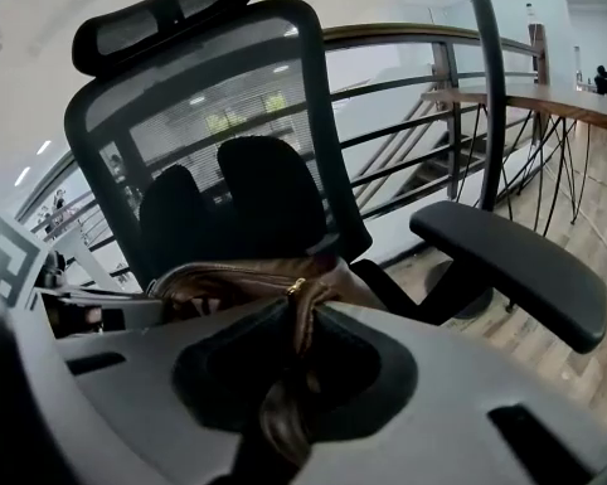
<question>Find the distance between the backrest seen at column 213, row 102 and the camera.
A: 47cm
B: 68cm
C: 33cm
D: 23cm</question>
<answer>D</answer>
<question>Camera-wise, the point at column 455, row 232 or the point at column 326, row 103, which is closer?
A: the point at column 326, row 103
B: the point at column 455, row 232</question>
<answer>B</answer>
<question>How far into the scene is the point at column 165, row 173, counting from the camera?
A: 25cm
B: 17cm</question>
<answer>A</answer>
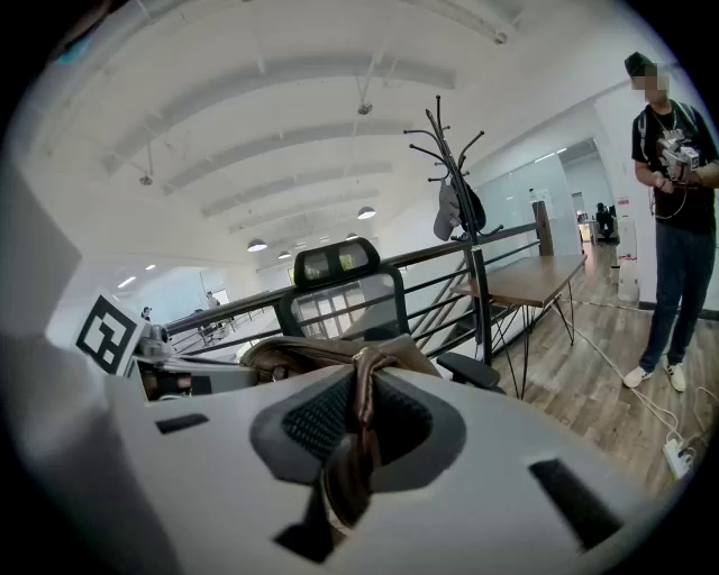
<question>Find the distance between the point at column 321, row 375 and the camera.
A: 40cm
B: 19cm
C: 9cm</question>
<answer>C</answer>
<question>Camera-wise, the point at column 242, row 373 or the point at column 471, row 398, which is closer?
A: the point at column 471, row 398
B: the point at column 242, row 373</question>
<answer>A</answer>
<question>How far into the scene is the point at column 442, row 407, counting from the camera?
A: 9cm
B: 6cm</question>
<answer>B</answer>
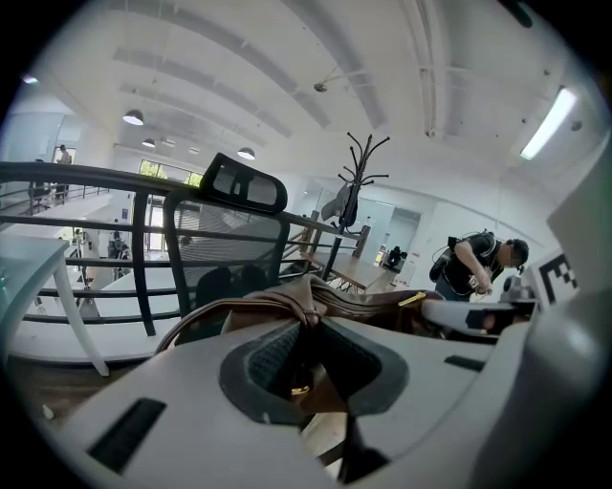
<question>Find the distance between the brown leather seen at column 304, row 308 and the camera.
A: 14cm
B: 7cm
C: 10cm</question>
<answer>C</answer>
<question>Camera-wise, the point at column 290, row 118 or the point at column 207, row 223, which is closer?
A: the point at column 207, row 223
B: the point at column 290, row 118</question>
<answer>A</answer>
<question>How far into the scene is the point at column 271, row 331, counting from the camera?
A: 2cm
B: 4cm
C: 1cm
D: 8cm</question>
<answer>D</answer>
